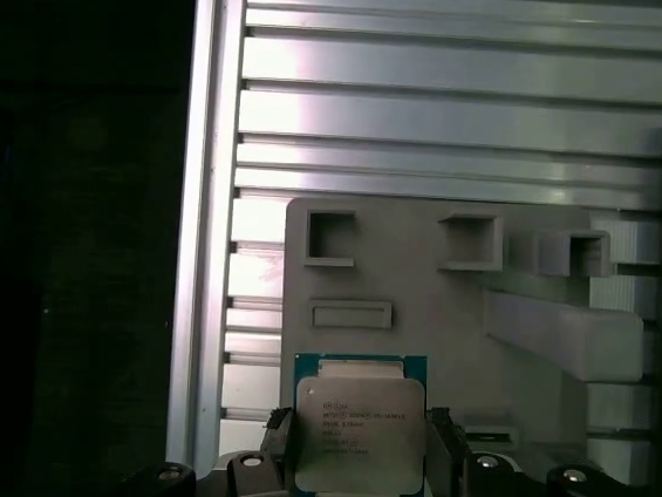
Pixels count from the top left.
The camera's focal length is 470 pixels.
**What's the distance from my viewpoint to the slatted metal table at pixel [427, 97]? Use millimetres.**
338 mm

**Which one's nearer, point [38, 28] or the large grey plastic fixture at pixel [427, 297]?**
The large grey plastic fixture at pixel [427, 297]

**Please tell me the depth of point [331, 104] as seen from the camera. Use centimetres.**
33.8 cm

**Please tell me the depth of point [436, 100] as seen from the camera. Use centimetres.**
33.7 cm

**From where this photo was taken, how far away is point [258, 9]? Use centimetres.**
34.1 cm

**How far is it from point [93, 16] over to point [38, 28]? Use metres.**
0.145 m

